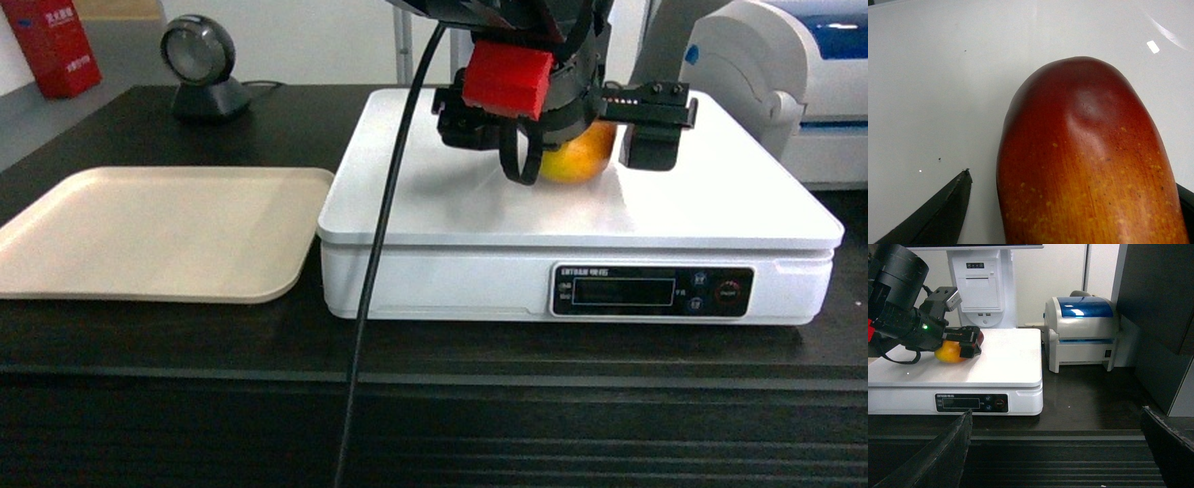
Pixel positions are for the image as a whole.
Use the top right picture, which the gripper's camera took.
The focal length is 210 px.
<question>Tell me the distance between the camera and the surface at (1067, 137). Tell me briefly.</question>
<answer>The depth is 2.5 inches.</answer>
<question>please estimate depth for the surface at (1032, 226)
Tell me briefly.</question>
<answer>2.4 inches, roughly.</answer>
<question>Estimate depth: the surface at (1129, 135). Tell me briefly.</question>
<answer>About 2.6 inches from the camera.</answer>
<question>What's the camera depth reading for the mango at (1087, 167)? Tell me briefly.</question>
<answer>About 2.4 inches.</answer>
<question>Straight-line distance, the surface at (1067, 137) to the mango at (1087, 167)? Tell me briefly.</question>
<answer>Close to 0.4 inches.</answer>
